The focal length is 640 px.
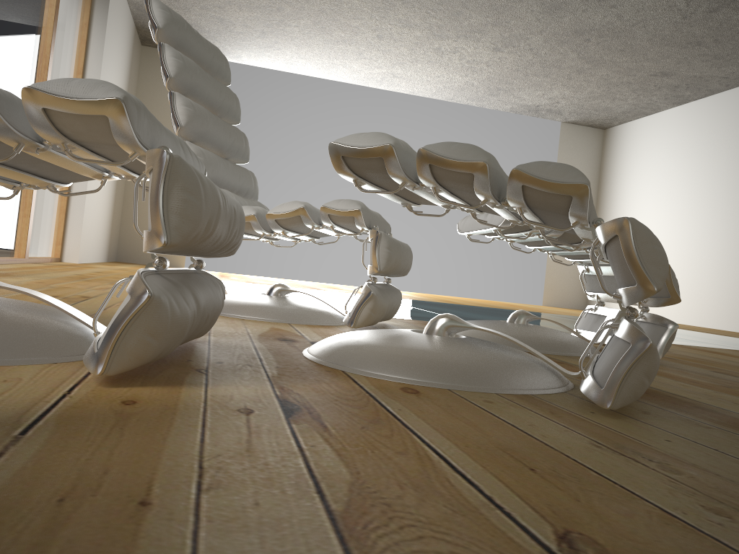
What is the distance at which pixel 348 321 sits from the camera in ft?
6.05

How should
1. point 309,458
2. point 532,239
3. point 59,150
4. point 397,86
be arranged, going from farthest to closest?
point 397,86
point 532,239
point 59,150
point 309,458

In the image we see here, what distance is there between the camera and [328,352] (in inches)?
47.3

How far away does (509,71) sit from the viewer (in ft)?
22.1

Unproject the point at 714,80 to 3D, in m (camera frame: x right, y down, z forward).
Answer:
(3.42, -1.76, 6.33)

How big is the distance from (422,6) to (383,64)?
5.32 ft

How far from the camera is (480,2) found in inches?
203

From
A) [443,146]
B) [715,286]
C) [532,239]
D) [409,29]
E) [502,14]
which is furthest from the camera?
[715,286]

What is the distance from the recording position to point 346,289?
6.04m

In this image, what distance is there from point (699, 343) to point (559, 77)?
413 centimetres

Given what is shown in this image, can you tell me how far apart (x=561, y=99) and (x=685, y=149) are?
4.83 feet

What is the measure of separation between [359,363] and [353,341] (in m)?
0.10

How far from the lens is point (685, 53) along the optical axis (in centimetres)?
573

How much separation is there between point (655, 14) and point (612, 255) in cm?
485

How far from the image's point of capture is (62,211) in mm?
5032

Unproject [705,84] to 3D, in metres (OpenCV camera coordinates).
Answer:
(3.41, -1.75, 6.48)

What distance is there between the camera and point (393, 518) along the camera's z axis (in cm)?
46

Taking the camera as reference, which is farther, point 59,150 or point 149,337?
point 59,150

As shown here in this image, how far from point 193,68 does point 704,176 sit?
6.24 m

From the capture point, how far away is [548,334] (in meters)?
1.95

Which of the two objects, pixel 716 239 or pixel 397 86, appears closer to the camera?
pixel 716 239

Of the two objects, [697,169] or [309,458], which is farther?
[697,169]

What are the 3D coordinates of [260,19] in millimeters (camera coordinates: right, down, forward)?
(-1031, -2253, 6034)
